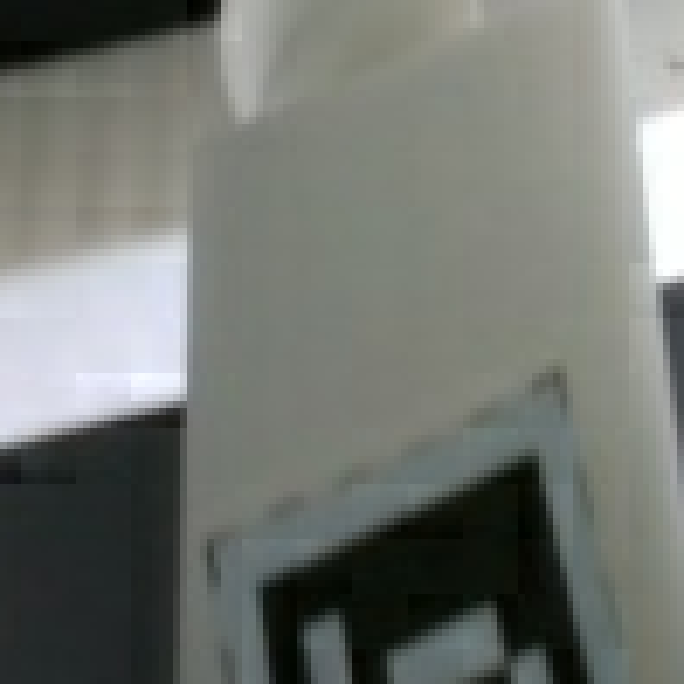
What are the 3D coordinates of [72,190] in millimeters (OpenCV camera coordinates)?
(-42, -13, 169)

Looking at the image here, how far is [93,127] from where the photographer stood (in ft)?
0.573

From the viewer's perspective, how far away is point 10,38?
0.182m

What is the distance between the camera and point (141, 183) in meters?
0.168

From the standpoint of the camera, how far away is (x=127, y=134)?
173 millimetres

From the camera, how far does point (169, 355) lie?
171 mm

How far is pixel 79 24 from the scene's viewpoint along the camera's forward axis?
0.181 meters

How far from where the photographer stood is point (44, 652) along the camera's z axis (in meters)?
0.248

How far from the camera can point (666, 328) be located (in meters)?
0.222

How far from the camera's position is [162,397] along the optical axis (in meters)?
0.174
